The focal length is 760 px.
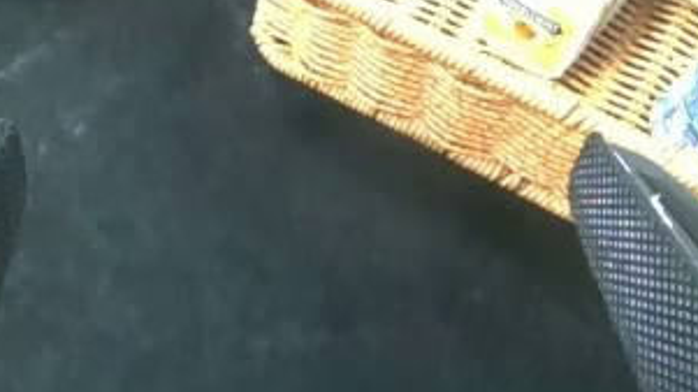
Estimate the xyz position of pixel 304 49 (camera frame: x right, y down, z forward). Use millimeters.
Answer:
(-18, -58, 300)

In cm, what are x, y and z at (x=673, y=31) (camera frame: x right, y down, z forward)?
(13.3, -6.8, 33.2)

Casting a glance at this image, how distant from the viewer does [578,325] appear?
28.7 cm

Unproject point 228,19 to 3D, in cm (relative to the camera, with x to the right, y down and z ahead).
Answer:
(-5.4, -7.8, 32.9)

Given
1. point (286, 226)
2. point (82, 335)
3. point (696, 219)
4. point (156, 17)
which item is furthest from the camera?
point (156, 17)

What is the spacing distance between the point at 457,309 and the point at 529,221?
0.150ft

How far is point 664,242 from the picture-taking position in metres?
0.105

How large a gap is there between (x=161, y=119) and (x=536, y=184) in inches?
5.96

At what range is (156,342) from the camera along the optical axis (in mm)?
274

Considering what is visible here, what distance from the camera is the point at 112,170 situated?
299 millimetres

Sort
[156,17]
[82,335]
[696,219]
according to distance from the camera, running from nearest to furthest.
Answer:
[696,219] < [82,335] < [156,17]

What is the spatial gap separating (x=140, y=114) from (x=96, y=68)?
0.031 meters

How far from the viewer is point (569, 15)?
0.285 metres

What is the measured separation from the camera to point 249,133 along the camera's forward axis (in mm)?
309

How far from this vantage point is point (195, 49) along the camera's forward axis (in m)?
0.322

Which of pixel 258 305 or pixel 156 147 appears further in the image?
pixel 156 147

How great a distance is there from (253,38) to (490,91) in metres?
0.116

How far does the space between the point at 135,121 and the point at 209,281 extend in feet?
0.253

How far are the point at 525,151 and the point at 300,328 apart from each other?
0.339 feet

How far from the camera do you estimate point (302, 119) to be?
31.2 centimetres

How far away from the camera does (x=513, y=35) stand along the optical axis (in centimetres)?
30.5

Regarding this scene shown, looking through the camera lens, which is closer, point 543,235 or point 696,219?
point 696,219

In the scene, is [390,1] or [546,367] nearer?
[546,367]
